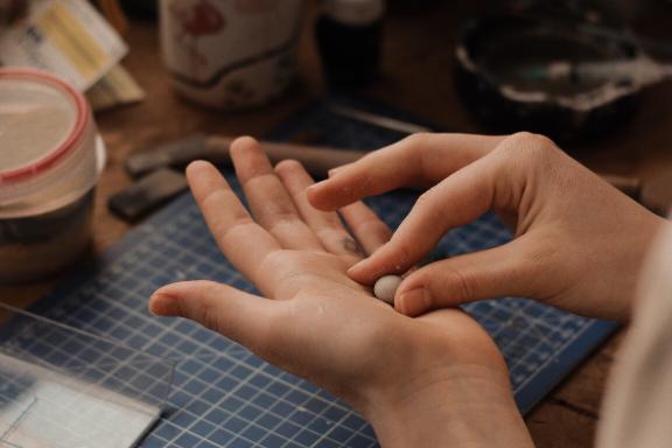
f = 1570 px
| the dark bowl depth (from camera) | 1059 mm |
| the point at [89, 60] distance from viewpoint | 1112 mm |
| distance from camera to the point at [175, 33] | 1097 mm |
